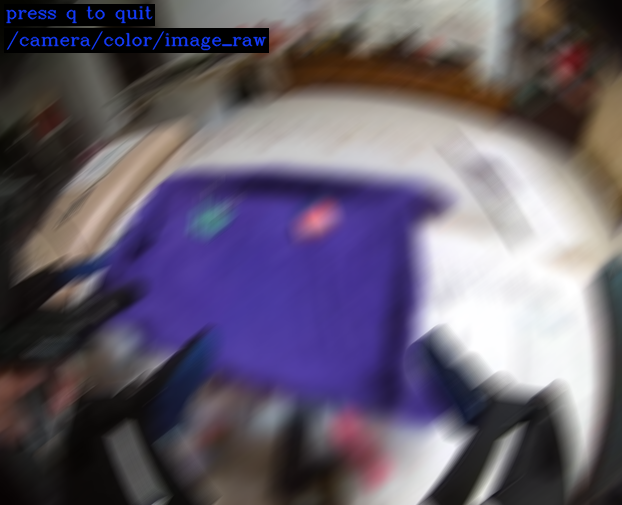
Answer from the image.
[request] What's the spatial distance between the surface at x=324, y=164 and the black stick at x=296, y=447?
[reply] 0.328 meters
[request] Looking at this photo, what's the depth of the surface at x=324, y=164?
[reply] 0.313 meters
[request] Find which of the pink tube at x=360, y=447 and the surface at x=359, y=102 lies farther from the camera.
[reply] The surface at x=359, y=102
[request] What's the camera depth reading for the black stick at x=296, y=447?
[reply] 0.142 meters
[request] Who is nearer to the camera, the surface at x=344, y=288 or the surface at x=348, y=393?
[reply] The surface at x=348, y=393
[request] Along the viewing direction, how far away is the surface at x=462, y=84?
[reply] 1.146 meters
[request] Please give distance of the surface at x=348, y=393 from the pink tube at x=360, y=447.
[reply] 0.046 meters
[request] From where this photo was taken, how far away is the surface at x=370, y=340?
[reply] 0.178 meters
